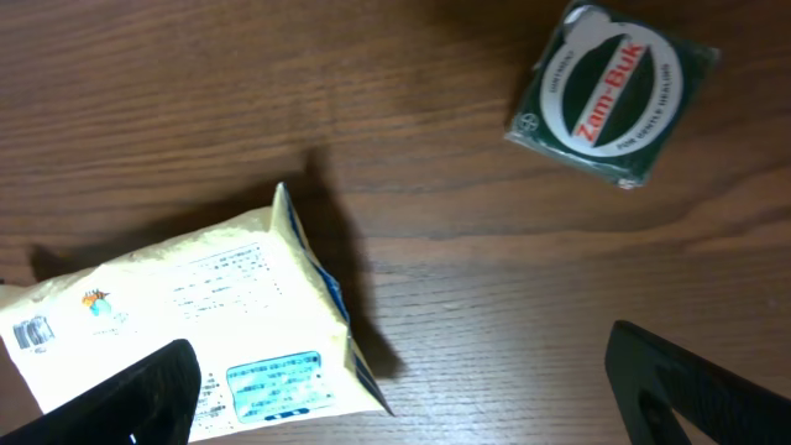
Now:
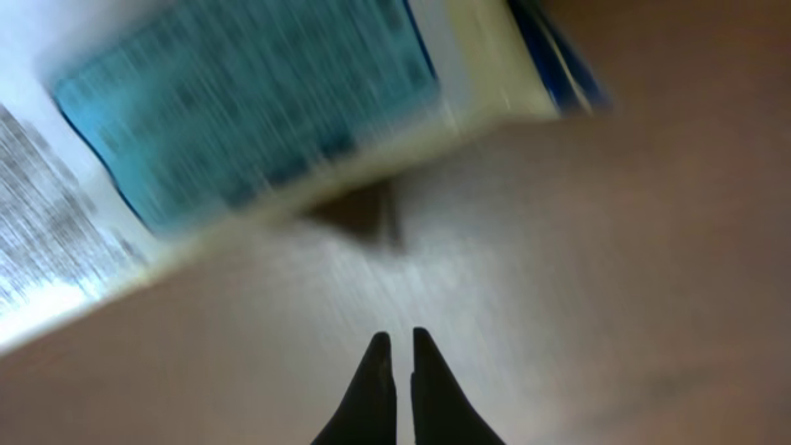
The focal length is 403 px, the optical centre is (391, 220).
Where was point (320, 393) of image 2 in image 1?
out of view
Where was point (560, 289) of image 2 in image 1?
out of view
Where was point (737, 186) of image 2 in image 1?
out of view
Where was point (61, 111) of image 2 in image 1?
[226, 378]
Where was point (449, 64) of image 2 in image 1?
[339, 394]
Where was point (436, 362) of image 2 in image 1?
on the gripper
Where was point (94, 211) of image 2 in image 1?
[223, 406]
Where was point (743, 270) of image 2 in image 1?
out of view
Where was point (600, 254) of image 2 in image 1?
out of view
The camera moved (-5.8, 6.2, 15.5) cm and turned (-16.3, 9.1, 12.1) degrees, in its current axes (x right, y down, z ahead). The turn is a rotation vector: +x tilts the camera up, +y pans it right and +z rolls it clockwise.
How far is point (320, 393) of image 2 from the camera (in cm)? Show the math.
In image 1: out of view, so can't triangulate
Depth ~ 13.5 cm
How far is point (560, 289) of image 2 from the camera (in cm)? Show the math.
In image 1: out of view, so can't triangulate
Depth ~ 12.0 cm
